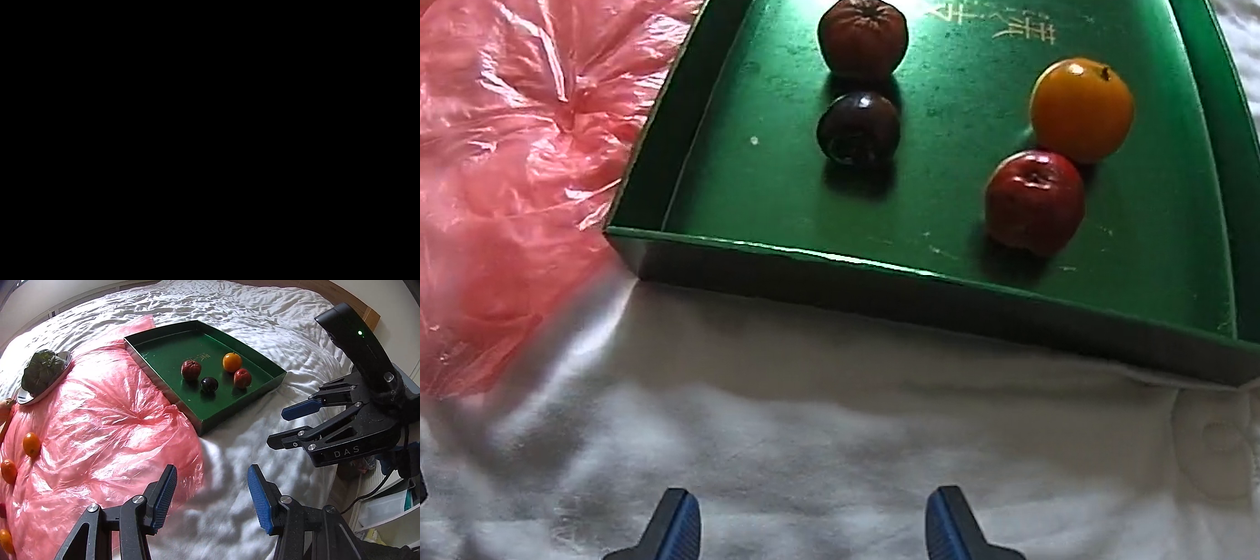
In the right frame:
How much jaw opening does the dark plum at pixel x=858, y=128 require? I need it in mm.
27 mm
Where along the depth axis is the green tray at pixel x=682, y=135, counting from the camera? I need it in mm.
188 mm
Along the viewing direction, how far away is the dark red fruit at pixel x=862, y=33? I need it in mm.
172 mm
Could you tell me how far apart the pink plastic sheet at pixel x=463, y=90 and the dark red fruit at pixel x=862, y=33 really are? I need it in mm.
184 mm
